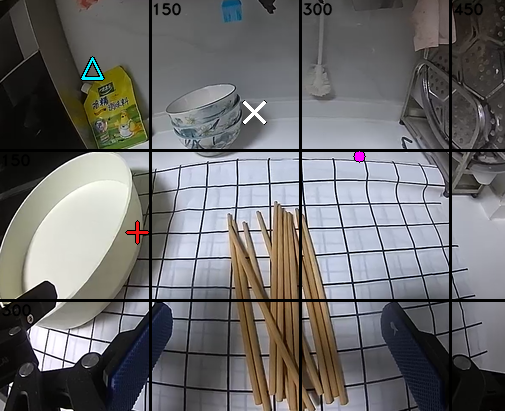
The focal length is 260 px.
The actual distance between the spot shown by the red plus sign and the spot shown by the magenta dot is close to 372 mm.
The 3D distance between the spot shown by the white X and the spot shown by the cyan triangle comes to 368 mm.
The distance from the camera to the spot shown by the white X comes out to 507 mm.
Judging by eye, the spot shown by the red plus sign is 318 mm from the camera.
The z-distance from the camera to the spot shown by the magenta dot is 424 mm.
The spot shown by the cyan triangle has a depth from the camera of 417 mm.
